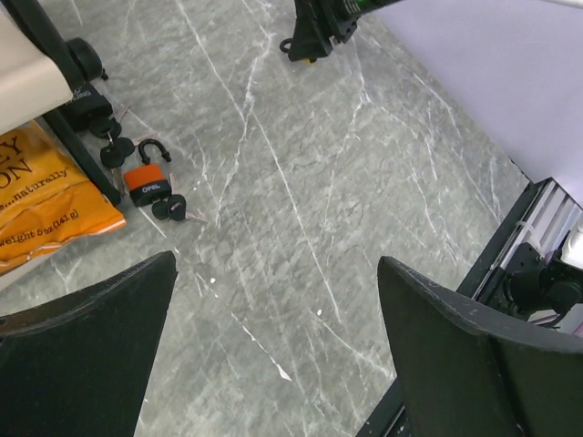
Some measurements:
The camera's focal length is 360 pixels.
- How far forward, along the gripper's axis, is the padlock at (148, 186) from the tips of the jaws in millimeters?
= 215
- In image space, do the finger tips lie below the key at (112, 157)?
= yes
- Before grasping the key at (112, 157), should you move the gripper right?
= no
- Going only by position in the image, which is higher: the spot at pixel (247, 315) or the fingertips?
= the fingertips
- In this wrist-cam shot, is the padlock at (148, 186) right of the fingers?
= no
